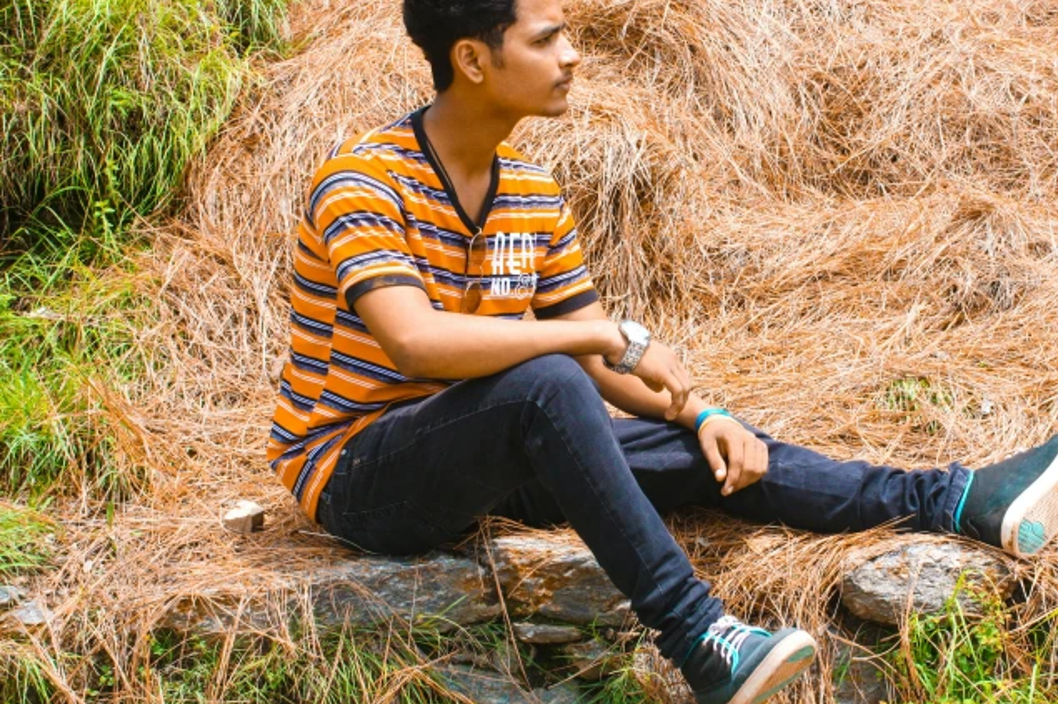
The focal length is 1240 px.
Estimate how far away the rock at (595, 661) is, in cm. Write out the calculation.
Opposite edges: (561, 651), (622, 651)
True size ≈ 13.0 cm
Size in pixels = 622 - 561 = 61 px
Depth = focal length × true size / size in pixels = 1240 × 13.0 / 61 = 264.3 cm
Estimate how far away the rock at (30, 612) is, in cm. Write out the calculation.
Opposite edges: (9, 617), (49, 609)
True size ≈ 8.4 cm
Size in pixels = √((49 - 9)² + (617 - 609)²) = 41 px
Depth = focal length × true size / size in pixels = 1240 × 8.4 / 41 = 254.0 cm
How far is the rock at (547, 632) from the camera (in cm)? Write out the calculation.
Opposite edges: (513, 632), (583, 636)
True size ≈ 15.1 cm
Size in pixels = √((583 - 513)² + (636 - 632)²) = 70 px
Depth = focal length × true size / size in pixels = 1240 × 15.1 / 70 = 267.5 cm
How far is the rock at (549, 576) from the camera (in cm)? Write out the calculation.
Opposite edges: (486, 547), (630, 623)
True size ≈ 34.3 cm
Size in pixels = √((630 - 486)² + (623 - 547)²) = 163 px
Depth = focal length × true size / size in pixels = 1240 × 34.3 / 163 = 260.9 cm
